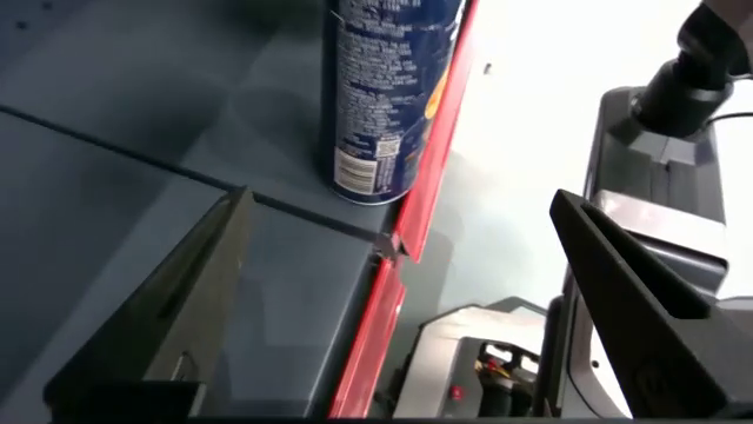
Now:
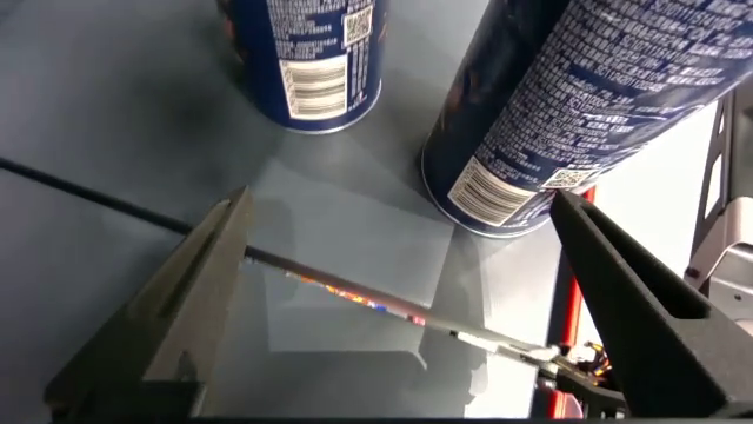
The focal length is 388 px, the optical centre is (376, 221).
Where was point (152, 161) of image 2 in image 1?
[130, 121]
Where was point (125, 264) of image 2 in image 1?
[106, 177]
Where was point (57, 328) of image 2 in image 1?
[58, 210]
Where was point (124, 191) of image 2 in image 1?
[110, 137]
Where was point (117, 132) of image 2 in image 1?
[109, 104]
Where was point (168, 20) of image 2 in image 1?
[150, 40]
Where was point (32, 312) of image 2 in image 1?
[43, 201]
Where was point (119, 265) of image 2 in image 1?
[102, 178]
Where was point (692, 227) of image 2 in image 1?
hidden
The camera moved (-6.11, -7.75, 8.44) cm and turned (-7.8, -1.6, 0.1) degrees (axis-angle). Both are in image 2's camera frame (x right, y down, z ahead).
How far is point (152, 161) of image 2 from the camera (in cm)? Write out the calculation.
In image 1: (130, 121)
Lens distortion: small
With the camera's turn undone = (130, 121) rotated by (7.8, 1.6, -0.1) degrees = (134, 65)
Disparity in y = 65 - 161 = -96 px
Pixels from centre = 65 - 221 = -156 px
Depth = (focal length * move down - pixels from centre * move ahead) / disparity = (388 * (-7.75) - (-156) * 8.44) / (-96) = (-3007 - (-1316.64)) / (-96) = -1690.36 / (-96) = 17.6 cm
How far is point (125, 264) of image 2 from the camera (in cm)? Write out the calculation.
In image 1: (106, 177)
Lens distortion: small
With the camera's turn undone = (106, 177) rotated by (7.8, 1.6, -0.1) degrees = (115, 124)
Disparity in y = 124 - 264 = -140 px
Pixels from centre = 124 - 221 = -97 px
Depth = (focal length * move down - pixels from centre * move ahead) / disparity = (388 * (-7.75) - (-97) * 8.44) / (-140) = (-3007 - (-818.68)) / (-140) = -2188.32 / (-140) = 15.6 cm
